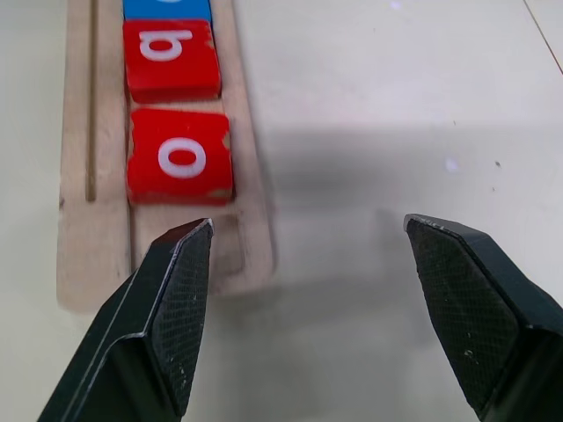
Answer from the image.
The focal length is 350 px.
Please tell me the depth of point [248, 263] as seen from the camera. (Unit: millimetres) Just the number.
110
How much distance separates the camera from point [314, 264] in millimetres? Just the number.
116
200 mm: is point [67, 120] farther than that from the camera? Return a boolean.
false
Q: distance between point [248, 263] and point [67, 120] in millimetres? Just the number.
77
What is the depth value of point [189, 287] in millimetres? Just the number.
78
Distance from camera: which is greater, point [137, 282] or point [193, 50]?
point [193, 50]
